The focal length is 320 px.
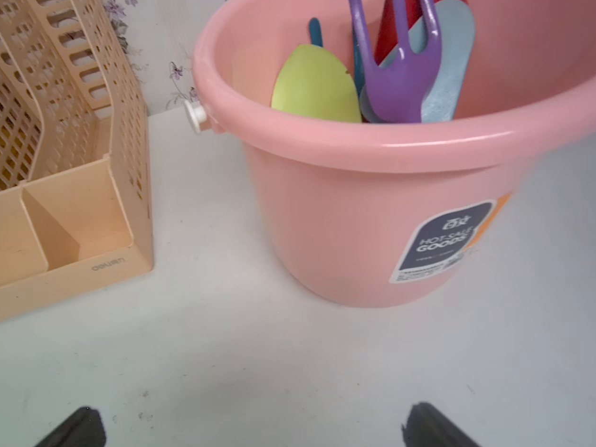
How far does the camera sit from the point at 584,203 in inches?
12.77

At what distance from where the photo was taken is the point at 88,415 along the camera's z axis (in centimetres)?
8.0

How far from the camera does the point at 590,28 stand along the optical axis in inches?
6.88

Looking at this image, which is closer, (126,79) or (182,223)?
(182,223)

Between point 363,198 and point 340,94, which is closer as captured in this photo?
point 363,198

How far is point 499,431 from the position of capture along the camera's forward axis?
0.22 metres

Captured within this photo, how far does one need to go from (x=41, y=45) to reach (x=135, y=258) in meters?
0.30

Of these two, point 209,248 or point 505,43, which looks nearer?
point 505,43

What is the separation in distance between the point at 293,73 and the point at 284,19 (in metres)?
0.04

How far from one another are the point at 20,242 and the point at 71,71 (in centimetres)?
25.8

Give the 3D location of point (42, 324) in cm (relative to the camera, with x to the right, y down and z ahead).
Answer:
(-24.9, 9.2, 27.7)

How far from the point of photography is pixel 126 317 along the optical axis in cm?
27.8

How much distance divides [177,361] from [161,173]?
0.23m

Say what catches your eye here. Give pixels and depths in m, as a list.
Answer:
- pink bucket (347,214): 0.165 m

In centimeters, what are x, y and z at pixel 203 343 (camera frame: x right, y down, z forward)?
(-8.2, 9.6, 26.0)

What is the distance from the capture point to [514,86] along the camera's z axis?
0.22 meters

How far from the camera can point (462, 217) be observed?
0.17 metres

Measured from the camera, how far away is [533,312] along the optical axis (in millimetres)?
265
